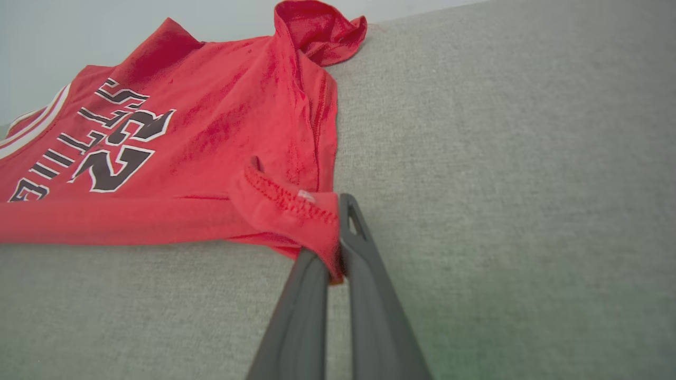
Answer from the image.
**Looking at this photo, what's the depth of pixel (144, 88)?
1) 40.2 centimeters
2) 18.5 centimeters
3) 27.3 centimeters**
3

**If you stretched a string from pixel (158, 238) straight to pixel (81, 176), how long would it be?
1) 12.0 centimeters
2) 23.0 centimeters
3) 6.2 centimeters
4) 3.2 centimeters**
1

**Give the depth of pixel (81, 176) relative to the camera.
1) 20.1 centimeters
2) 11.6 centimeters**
1

